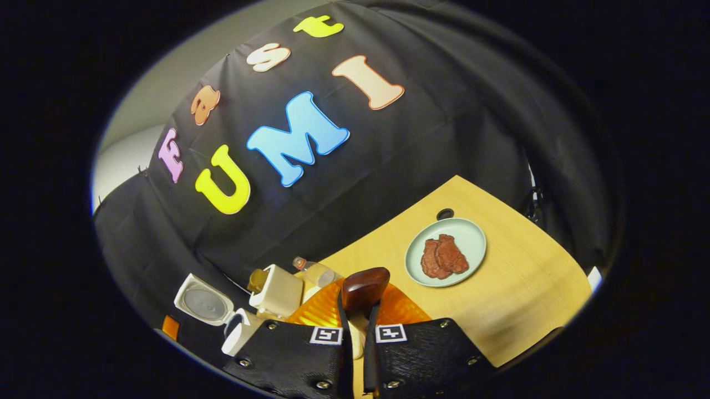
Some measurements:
Question: distance camera the bottle at x=315, y=272
(in centimetres) Use a full sentence.
Answer: The bottle at x=315, y=272 lies at roughly 37.2 cm from the camera.

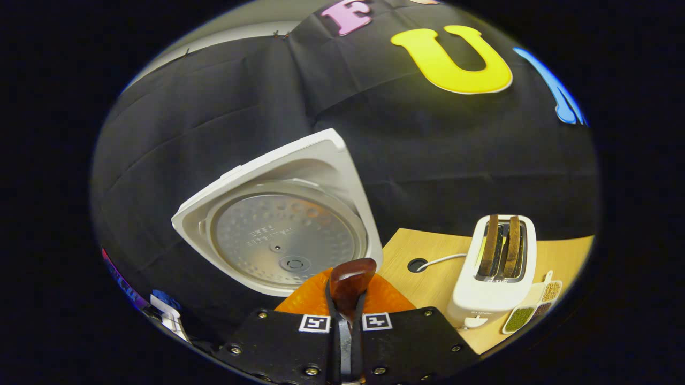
Question: distance camera the spot at pixel x=272, y=184
(in centimetres) Use a full sentence.
Answer: The spot at pixel x=272, y=184 lies at roughly 14.3 cm from the camera.

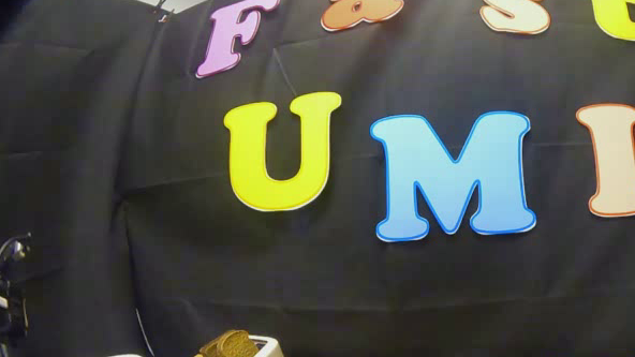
Question: distance camera the spot at pixel x=220, y=142
(in centimetres) Use a full sentence.
Answer: The spot at pixel x=220, y=142 lies at roughly 91.8 cm from the camera.

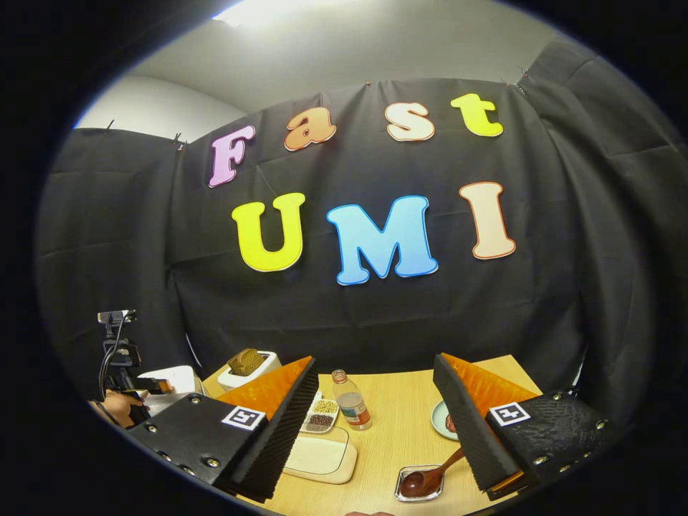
Question: distance camera the tabletop at x=400, y=430
(in centimetres) Use a full sentence.
Answer: The tabletop at x=400, y=430 lies at roughly 37.4 cm from the camera.

